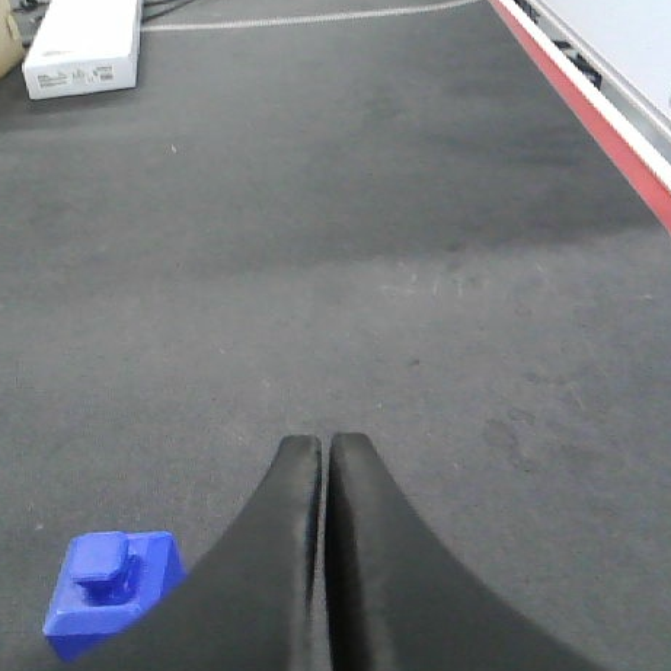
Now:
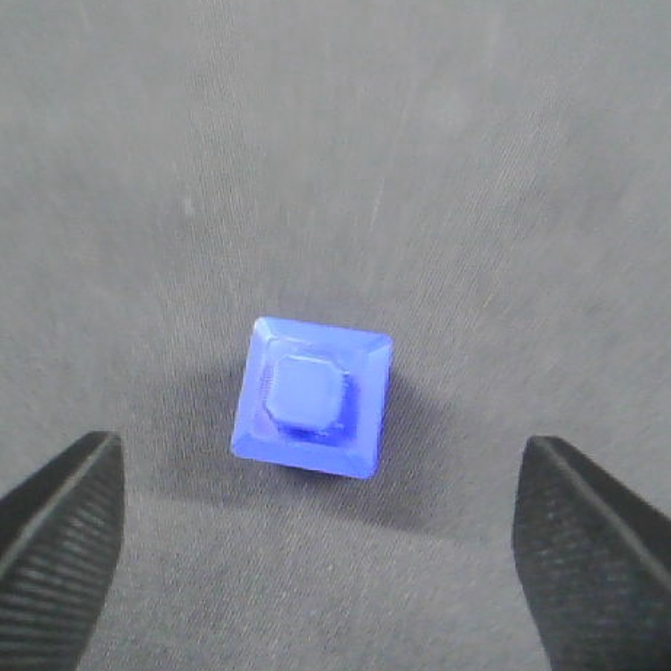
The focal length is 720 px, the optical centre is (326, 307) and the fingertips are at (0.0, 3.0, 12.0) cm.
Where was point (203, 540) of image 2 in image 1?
out of view
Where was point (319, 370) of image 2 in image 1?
[110, 538]
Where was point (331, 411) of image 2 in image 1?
[117, 561]
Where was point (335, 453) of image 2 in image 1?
[126, 612]
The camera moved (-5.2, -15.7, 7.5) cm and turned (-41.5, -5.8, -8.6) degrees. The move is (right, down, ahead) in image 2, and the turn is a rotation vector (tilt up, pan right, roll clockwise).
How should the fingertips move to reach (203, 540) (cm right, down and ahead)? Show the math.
Same point in image 1: out of view, so can't triangulate
Estimated depth: about 28.8 cm
Right of the camera = (x - centre x) * depth / focal length = (203 - 326) * 28.8 / 720 = -4.9 cm
Down from the camera = (y - centre y) * depth / focal length = (540 - 307) * 28.8 / 720 = 9.3 cm
From the fingertips = (right, down, depth) - fingertips = (-4.9, 9.3, 28.8) - (0.0, 3.0, 12.0) = (-4.9, 6.3, 16.8) cm
Between the fingers? no
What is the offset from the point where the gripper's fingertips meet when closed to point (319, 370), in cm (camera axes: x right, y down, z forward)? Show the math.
Same point in image 1: (110, 538)
Lens distortion: small
With the camera's turn undone = (110, 538) rotated by (41.5, 5.8, 8.6) degrees = (190, -39)
Disparity in y = -39 - 370 = -409 px
Pixels from centre = -39 - 307 = -346 px
Depth = (focal length * move down - pixels from centre * move ahead) / disparity = (720 * (-15.7) - (-346) * 7.5) / (-409) = (-11304 - (-2595)) / (-409) = -8709 / (-409) = 21.3 cm
Right of the camera = (x - centre x) * depth / focal length = (319 - 326) * 21.3 / 720 = -0.2 cm
Down from the camera = (y - centre y) * depth / focal length = (370 - 307) * 21.3 / 720 = 1.9 cm
From the fingertips = (right, down, depth) - fingertips = (-0.2, 1.9, 21.3) - (0.0, 3.0, 12.0) = (-0.2, -1.1, 9.3) cm
Between the fingers? no
